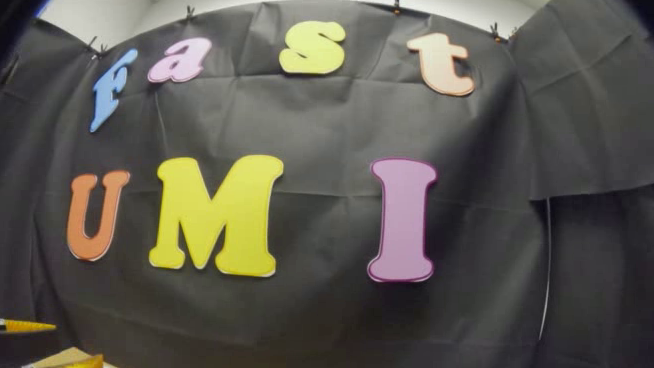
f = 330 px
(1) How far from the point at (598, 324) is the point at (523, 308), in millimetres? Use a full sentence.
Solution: The point at (598, 324) lies at a distance from the point at (523, 308) of about 234 millimetres.
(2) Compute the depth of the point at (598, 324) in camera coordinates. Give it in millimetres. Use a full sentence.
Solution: The z-distance from the camera to the point at (598, 324) is 541 millimetres.
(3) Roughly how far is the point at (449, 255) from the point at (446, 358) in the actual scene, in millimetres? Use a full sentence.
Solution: The point at (449, 255) and the point at (446, 358) are 302 millimetres apart.
